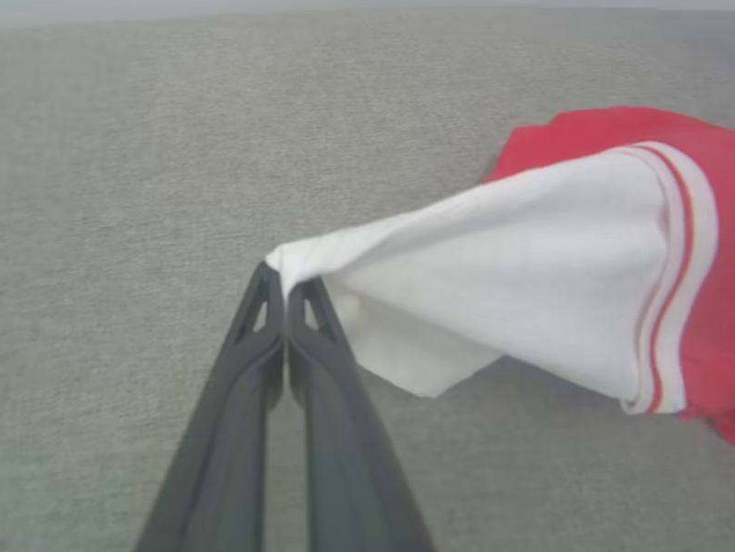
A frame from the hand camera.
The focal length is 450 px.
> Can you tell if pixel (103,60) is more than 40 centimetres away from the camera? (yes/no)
No
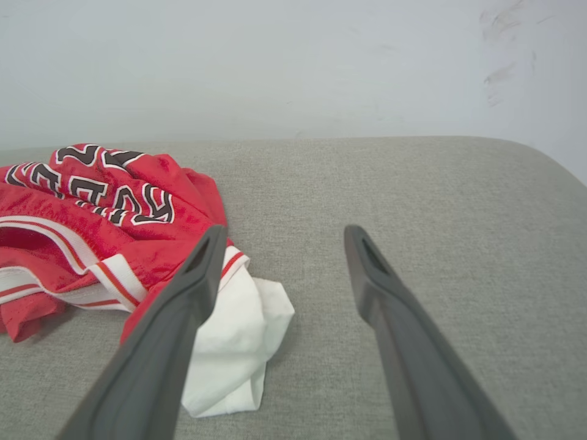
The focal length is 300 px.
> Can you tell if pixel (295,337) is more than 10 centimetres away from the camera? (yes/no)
Yes
